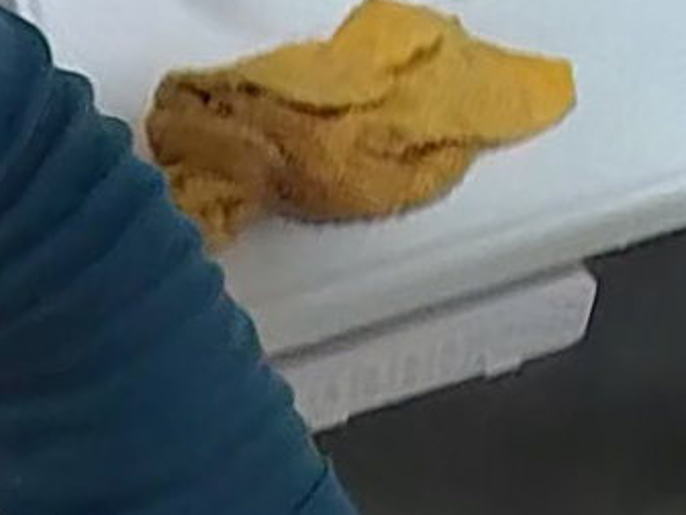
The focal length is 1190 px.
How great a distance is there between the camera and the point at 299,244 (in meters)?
0.502

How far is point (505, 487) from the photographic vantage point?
109.2 centimetres

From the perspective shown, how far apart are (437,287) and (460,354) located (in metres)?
0.060

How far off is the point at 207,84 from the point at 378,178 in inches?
3.33

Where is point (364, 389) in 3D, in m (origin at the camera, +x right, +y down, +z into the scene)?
(0.010, 0.060, 0.545)

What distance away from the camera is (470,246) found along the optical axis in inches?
19.73

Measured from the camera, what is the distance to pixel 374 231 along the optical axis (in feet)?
1.662

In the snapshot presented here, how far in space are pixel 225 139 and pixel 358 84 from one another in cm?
6.0

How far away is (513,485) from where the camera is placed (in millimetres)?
1088

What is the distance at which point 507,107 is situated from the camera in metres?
0.519

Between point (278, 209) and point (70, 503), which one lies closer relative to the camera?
point (70, 503)

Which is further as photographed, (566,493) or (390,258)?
(566,493)

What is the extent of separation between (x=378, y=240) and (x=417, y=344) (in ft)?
0.194

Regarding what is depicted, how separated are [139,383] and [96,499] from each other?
37 mm

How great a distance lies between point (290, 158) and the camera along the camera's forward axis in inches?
19.08

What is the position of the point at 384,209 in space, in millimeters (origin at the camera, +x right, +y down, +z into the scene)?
(18, -20, 501)

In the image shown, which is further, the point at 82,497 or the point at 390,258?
the point at 390,258

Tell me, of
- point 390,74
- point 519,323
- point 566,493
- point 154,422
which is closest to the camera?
point 154,422

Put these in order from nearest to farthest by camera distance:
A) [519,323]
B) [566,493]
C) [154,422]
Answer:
[154,422] < [519,323] < [566,493]

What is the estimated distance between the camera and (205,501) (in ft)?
0.938

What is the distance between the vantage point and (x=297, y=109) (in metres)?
0.484

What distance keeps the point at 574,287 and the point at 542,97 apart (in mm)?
91

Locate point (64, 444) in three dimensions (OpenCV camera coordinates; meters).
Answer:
(-0.067, 0.045, 0.290)
